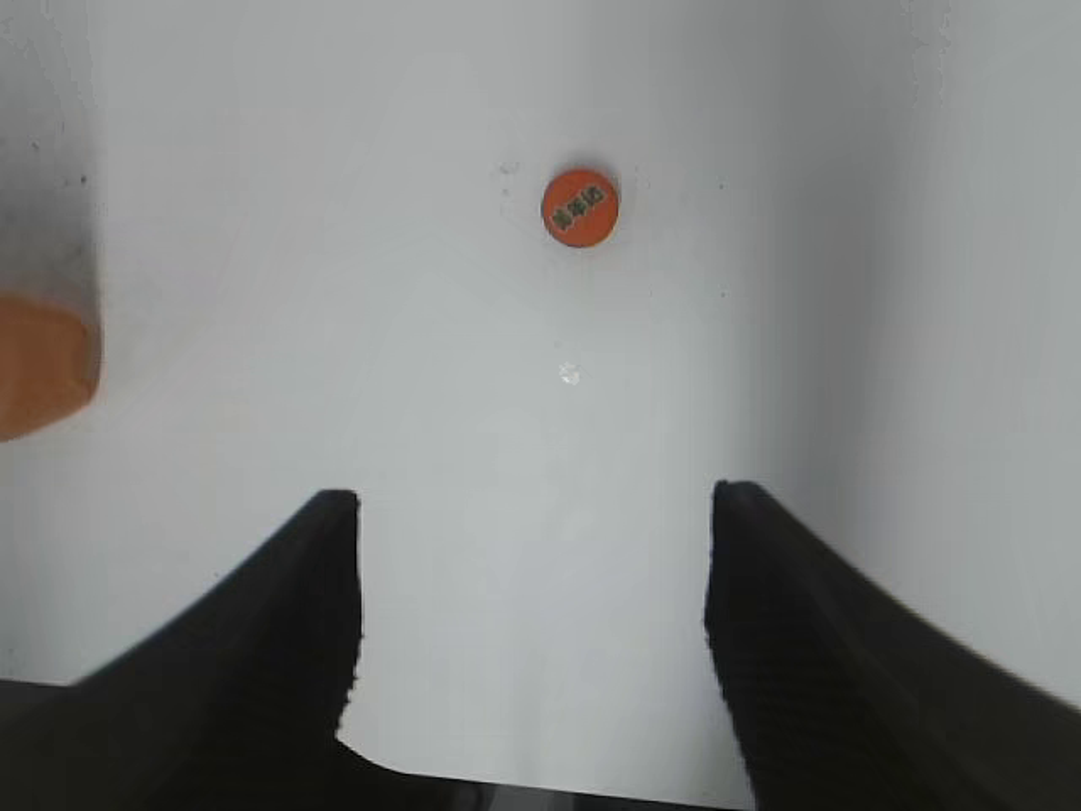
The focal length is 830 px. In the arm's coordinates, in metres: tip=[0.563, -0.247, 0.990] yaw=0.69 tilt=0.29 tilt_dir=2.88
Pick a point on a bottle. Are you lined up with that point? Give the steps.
Bottle: pixel (43, 362)
Going straight down, the gripper lands at: (616, 342)
Gap right in the image ≈ -0.225 m
Gap up in the image ≈ -0.010 m
Image right, in the arm's axes = (cos(yaw), sin(yaw)) = (cos(0.69), sin(0.69)) = (0.771, 0.637)
Image up, in the arm's axes = (-sin(yaw), cos(yaw)) = (-0.637, 0.771)
Move = gap right × image right + gap up × image up = -0.225 × (0.771, 0.637) + (-0.010) × (-0.637, 0.771) = (-0.167, -0.151) m
Target = tip + move = (0.563, -0.247) + (-0.167, -0.151) = (0.396, -0.398) m
Length of the move = √((-0.167)² + (-0.151)²) = 0.225 m
Lined up (within 0.02 m)? 0.225 ≥ 0.02, so no
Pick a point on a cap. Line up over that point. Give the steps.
Cap: pixel (578, 206)
Going straight down, the gripper lands at: (616, 342)
Gap right in the image ≈ -0.014 m
Gap up in the image ≈ 0.051 m
Image right, in the arm's axes = (cos(yaw), sin(yaw)) = (cos(0.69), sin(0.69)) = (0.771, 0.637)
Image up, in the arm's axes = (-sin(yaw), cos(yaw)) = (-0.637, 0.771)
Move = gap right × image right + gap up × image up = -0.014 × (0.771, 0.637) + 0.051 × (-0.637, 0.771) = (-0.043, 0.030) m
Target = tip + move = (0.563, -0.247) + (-0.043, 0.030) = (0.520, -0.217) m
Length of the move = √((-0.043)² + 0.030²) = 0.052 m
Already lined up (within 0.02 m)? 0.052 ≥ 0.02, so no
